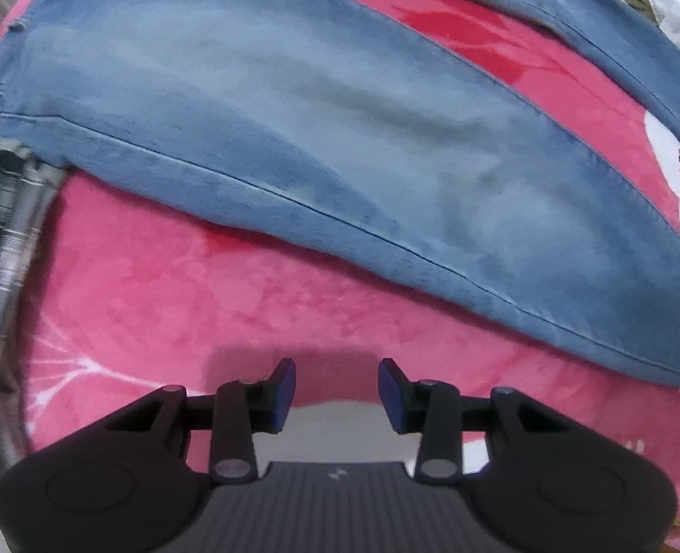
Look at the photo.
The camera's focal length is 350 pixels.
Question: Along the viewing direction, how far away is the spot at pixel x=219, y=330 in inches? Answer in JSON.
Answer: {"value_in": 6.6}

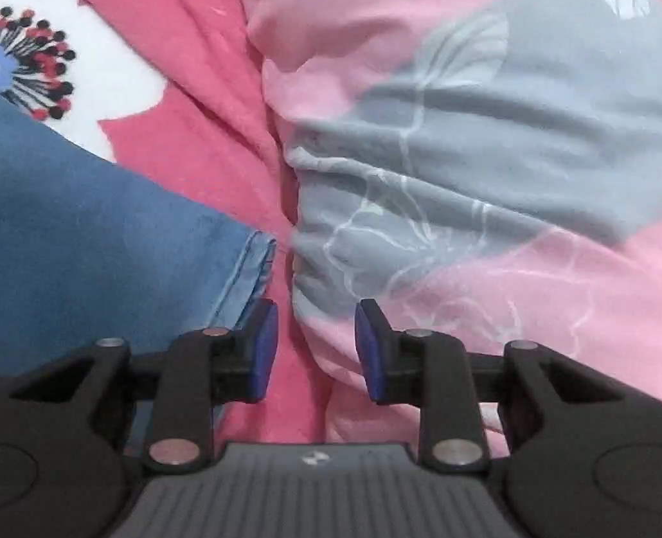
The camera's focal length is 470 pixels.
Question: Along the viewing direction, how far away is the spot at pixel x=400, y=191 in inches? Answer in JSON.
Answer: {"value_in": 7.5}

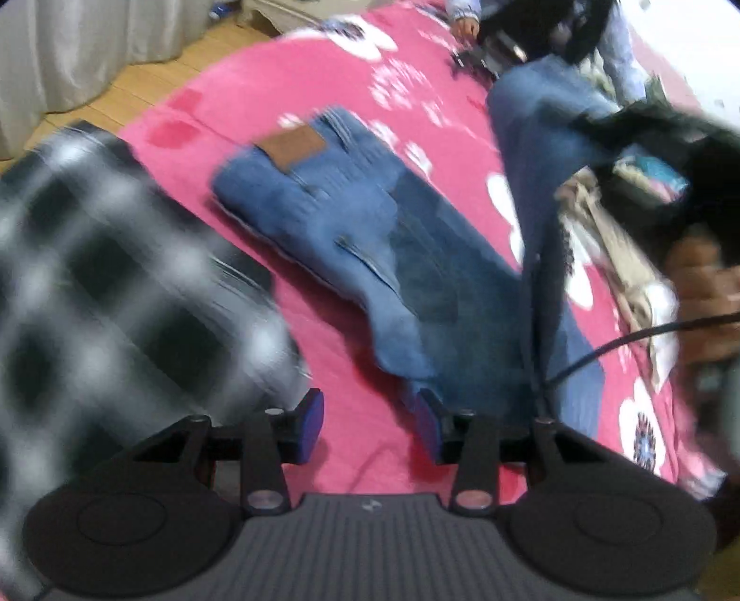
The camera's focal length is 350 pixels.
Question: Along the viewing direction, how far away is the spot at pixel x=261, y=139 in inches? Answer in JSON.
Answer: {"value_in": 10.0}

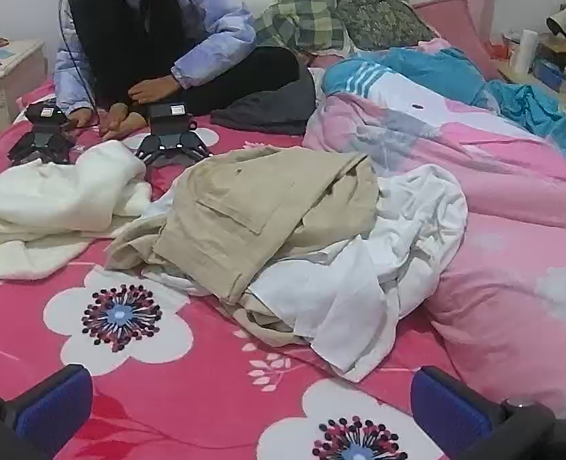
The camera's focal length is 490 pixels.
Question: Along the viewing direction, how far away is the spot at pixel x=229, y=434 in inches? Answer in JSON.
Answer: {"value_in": 22.6}

